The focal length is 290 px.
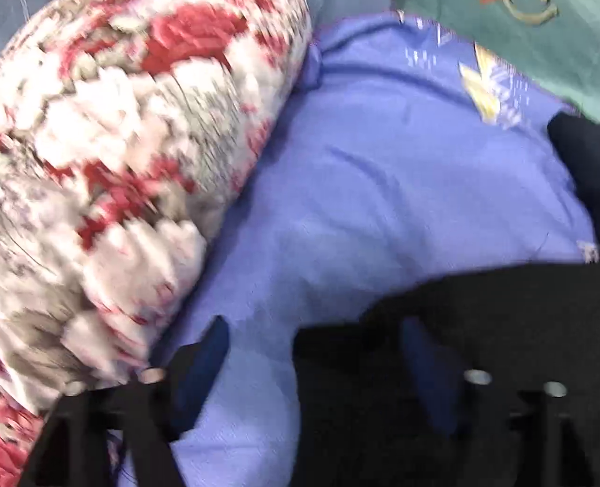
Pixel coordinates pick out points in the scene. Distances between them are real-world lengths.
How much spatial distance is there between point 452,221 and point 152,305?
191 mm

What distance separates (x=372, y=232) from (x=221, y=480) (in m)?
0.179

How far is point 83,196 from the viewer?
0.102 metres

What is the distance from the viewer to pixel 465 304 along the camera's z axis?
0.475ft

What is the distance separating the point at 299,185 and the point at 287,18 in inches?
5.48

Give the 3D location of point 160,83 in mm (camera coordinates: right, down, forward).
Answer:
(-76, -85, 125)

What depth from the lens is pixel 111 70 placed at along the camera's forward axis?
0.114 meters

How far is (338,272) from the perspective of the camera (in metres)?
0.171

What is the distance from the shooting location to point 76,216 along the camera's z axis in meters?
0.099

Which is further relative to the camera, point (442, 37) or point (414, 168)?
point (442, 37)

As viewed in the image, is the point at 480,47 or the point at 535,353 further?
the point at 480,47

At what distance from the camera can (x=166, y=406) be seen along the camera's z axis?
0.066m

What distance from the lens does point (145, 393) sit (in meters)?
0.068

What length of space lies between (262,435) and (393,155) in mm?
215

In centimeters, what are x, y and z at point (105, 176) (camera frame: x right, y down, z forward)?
(-9.0, -3.1, 10.9)

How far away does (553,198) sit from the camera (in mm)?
172

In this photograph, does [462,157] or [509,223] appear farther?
[462,157]

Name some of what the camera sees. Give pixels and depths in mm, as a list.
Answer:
- purple sheet [361,180]: 209 mm
